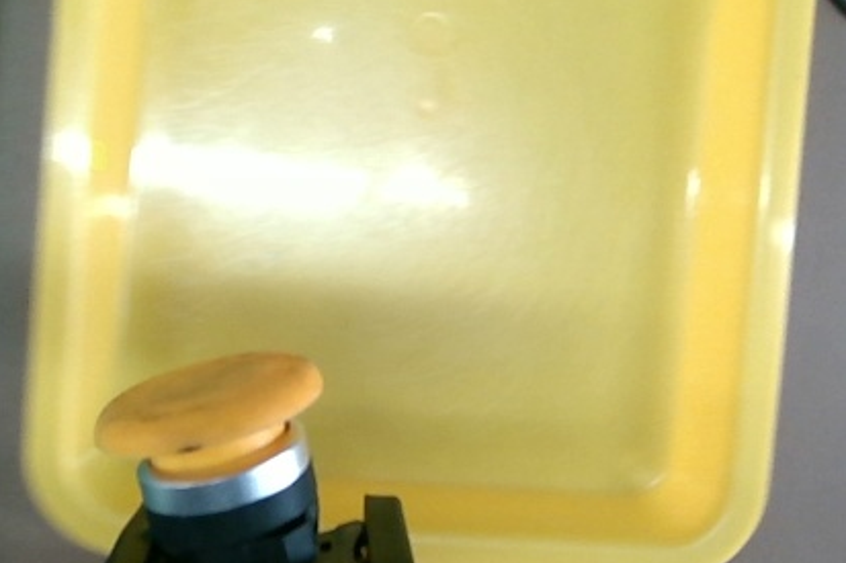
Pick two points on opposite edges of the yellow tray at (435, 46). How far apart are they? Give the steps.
Physical size ≈ 26.5 cm
Edges: (48, 126), (796, 176)
Apparent size = √((796 − 48)² + (176 − 126)²) = 750 px
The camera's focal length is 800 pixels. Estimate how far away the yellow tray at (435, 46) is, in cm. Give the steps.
Distance from the camera = focal length × physical size ÷ apparent size = 800 × 26.5 ÷ 750 = 28.3 cm
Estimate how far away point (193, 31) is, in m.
0.295
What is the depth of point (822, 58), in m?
0.313
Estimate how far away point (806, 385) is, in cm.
31.5
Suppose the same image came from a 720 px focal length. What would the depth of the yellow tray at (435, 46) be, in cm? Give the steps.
Distance from the camera = focal length × physical size ÷ apparent size = 720 × 26.5 ÷ 750 = 25.4 cm
